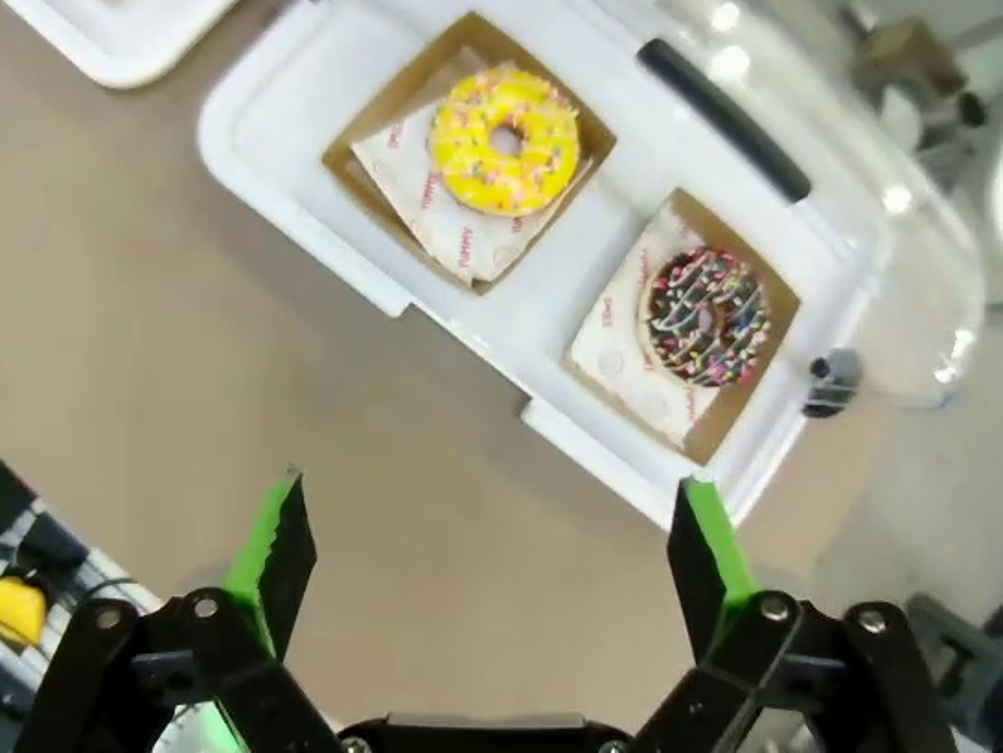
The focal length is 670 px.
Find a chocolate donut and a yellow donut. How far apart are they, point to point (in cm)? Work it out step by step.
Chocolate donut: at (705, 306), depth ≈ 41.9 cm
Yellow donut: at (501, 183), depth ≈ 39.5 cm
Difference in the image plane ≈ 15.5 cm
Depth difference = 41.9 - 39.5 = 2.4 cm
Total distance = √(difference in the image plane² + depth difference²) = √(15.5² + 2.4²) = 15.7 cm
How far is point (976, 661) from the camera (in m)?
1.216
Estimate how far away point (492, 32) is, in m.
0.400
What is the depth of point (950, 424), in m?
1.303
